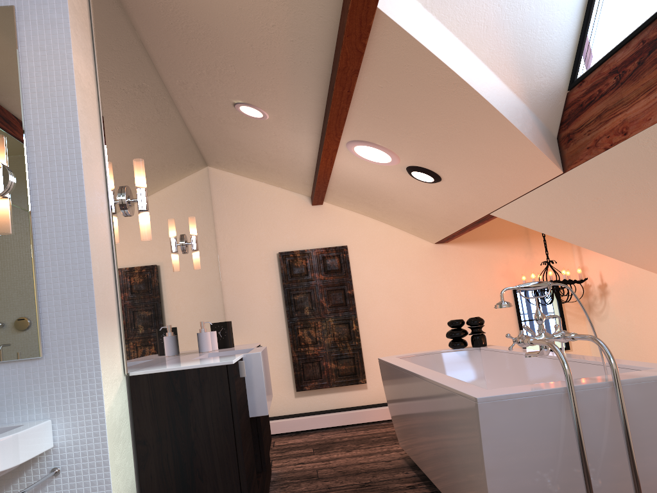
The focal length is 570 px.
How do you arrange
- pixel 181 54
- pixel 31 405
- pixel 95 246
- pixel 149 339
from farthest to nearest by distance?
pixel 181 54 → pixel 149 339 → pixel 95 246 → pixel 31 405

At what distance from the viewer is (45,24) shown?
74.8 inches

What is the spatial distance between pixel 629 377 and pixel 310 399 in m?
3.60

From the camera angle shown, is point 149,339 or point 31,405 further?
point 149,339

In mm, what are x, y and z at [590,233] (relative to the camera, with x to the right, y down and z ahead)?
(1432, -196, 3106)

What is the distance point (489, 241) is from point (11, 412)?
456 cm

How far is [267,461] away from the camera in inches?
124

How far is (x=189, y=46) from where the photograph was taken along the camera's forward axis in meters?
2.93

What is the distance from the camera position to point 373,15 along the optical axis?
210 centimetres

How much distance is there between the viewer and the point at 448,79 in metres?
2.44

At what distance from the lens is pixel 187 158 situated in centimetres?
408

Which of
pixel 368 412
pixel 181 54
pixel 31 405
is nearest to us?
pixel 31 405

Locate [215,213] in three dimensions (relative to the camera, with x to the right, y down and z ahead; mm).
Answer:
(-1061, -523, 5327)

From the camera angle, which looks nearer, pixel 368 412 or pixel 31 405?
pixel 31 405

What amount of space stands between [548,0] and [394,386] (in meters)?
2.17

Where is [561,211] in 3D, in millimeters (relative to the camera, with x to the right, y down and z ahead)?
(1296, -322, 3168)

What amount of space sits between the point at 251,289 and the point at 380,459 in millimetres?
2124

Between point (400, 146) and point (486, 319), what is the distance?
2.57 meters

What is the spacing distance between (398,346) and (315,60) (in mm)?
3217

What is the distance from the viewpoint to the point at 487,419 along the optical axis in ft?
6.08

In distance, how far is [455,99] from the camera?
2.58 m

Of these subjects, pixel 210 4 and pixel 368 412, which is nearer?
pixel 210 4

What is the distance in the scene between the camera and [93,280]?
179 centimetres
